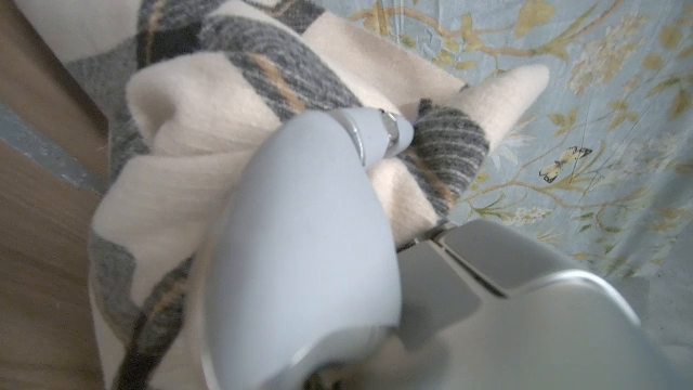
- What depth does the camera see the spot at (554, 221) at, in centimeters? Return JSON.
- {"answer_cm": 58.8}
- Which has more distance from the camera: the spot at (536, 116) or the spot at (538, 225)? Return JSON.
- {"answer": "spot at (538, 225)"}
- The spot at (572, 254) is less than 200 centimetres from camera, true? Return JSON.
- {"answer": true}
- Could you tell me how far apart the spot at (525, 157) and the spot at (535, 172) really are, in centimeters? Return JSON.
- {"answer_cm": 5.0}
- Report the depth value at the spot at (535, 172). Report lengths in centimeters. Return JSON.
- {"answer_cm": 48.8}
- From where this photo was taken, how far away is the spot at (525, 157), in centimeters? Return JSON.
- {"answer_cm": 46.6}
